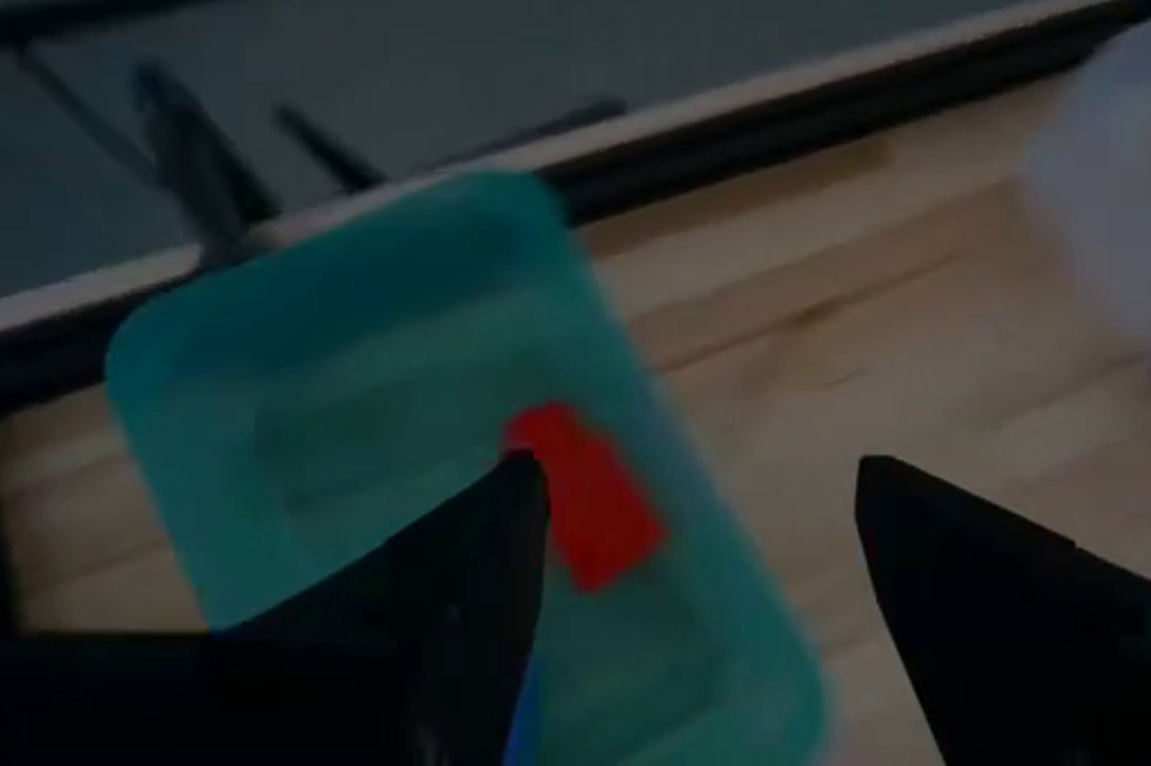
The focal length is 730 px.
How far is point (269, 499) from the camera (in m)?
0.243
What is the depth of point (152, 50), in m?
1.140
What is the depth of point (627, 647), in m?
0.243
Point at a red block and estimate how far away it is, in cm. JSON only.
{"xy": [580, 492], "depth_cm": 22.3}
